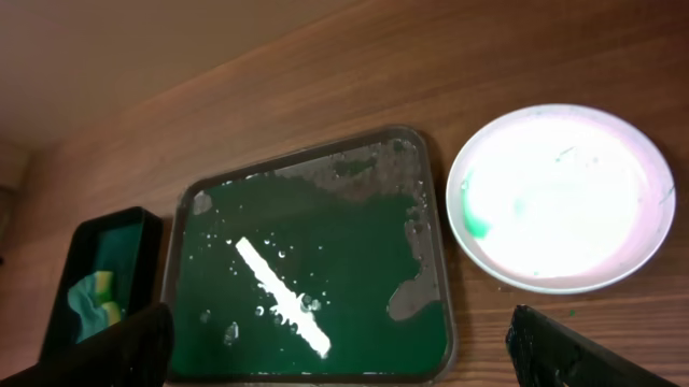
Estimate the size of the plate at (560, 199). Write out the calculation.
Physical span ≈ 18.5 cm
Opposite edges: (560, 104), (560, 294)
Apparent span = 294 − 104 = 190 px
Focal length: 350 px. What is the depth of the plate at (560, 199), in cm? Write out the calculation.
Depth = focal length × physical span ÷ apparent span = 350 × 18.5 ÷ 190 = 34.1 cm
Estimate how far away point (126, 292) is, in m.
0.56
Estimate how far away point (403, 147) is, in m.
0.44
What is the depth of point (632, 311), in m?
0.29
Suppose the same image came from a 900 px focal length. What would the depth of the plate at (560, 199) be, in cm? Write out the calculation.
Depth = focal length × physical span ÷ apparent span = 900 × 18.5 ÷ 190 = 87.6 cm
